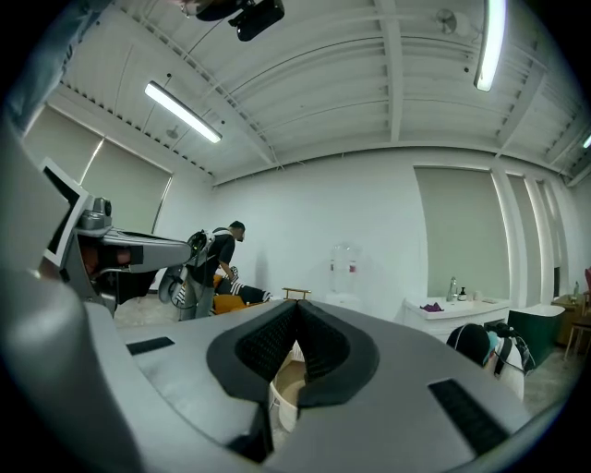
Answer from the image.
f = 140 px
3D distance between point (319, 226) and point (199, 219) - 288 cm
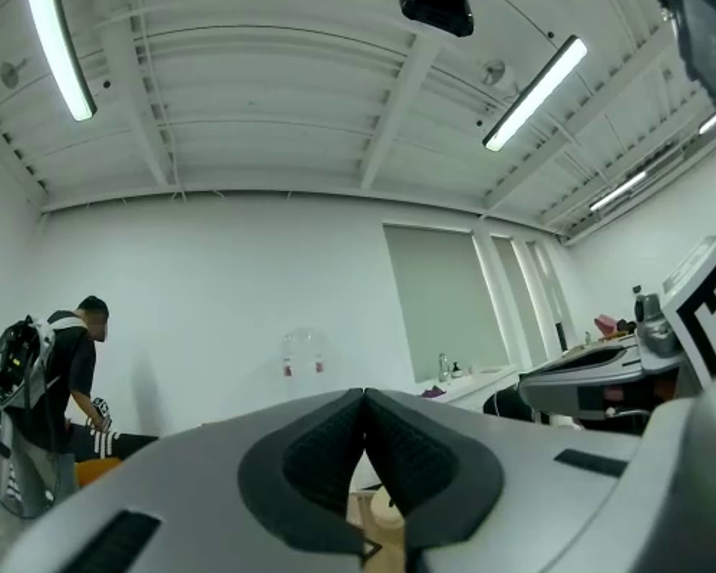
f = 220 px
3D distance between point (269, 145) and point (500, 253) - 326 cm
